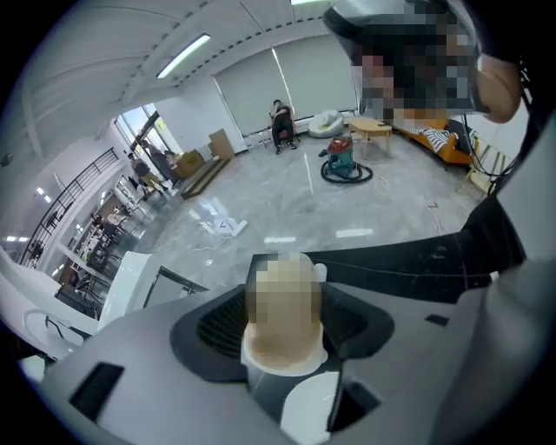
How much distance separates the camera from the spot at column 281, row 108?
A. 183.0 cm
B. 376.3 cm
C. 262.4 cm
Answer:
C
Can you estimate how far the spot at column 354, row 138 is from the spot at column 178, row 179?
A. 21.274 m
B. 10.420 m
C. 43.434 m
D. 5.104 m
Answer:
D
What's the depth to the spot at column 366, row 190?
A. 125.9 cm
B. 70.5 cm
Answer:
A
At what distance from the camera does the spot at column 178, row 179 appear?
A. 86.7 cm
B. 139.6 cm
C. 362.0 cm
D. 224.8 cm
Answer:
C
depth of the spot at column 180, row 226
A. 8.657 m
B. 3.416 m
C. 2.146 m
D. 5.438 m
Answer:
C
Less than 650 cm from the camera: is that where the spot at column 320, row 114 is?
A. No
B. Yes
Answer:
B
